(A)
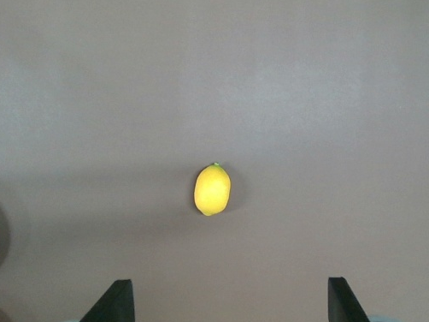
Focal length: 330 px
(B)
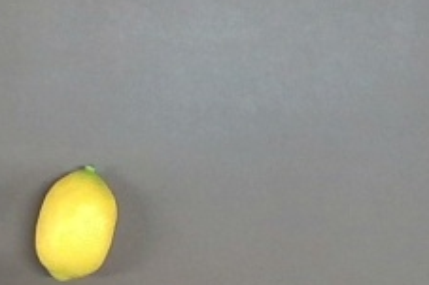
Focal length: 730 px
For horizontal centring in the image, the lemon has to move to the right.
